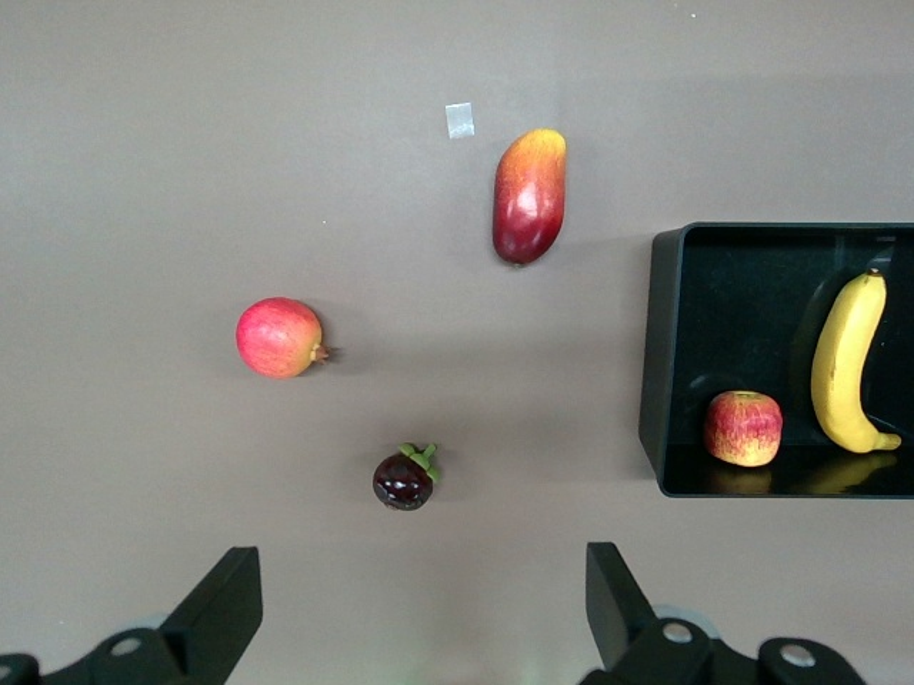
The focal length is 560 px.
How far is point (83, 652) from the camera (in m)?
0.667
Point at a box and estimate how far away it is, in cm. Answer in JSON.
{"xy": [660, 358], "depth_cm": 50.1}
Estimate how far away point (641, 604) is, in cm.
11.7
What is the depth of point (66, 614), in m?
0.656
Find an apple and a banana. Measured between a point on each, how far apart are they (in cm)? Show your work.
Apple: pixel (743, 425), depth ~ 52.2 cm
Banana: pixel (843, 361), depth ~ 52.5 cm
Difference in the image plane ~ 11.5 cm
Depth difference = 52.5 - 52.2 = 0.3 cm
Total distance = sqrt(difference in the image plane**2 + depth difference**2) = sqrt(11.5**2 + 0.3**2) = 11.5 cm
